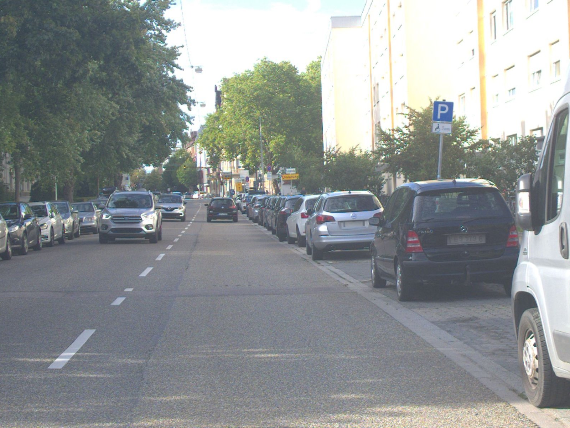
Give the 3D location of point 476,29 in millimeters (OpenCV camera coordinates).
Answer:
(9592, -9186, 61381)

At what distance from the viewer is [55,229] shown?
37524 millimetres

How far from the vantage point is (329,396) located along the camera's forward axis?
913 centimetres

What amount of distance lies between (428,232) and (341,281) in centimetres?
522

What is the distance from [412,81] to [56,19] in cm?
3642

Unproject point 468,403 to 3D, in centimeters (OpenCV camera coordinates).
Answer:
(132, 135, 880)

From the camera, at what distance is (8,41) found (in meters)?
34.6

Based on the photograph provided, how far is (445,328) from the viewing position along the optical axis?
13543 millimetres

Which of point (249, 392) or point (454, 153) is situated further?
point (454, 153)

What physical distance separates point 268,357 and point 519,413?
135 inches

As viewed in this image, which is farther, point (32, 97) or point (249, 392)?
point (32, 97)

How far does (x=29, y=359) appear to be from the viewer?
441 inches

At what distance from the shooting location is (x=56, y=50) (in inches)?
1335

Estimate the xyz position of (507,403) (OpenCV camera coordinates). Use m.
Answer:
(1.58, 1.34, 8.73)

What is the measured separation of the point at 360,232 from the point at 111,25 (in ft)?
44.3

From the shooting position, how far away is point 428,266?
51.3ft

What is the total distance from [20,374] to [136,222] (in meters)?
28.2

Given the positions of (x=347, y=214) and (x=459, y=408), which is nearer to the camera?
(x=459, y=408)

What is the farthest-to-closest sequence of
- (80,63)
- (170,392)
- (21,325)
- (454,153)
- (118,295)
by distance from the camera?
(454,153) > (80,63) > (118,295) > (21,325) > (170,392)

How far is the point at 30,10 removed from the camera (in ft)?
111

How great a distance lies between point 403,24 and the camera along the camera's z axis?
76.4 meters

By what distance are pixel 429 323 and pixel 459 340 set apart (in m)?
1.82

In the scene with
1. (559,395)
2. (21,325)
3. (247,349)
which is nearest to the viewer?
(559,395)
